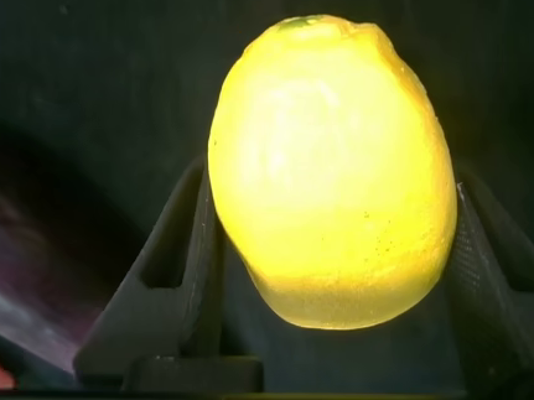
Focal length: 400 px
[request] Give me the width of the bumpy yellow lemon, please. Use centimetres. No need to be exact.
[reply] 6
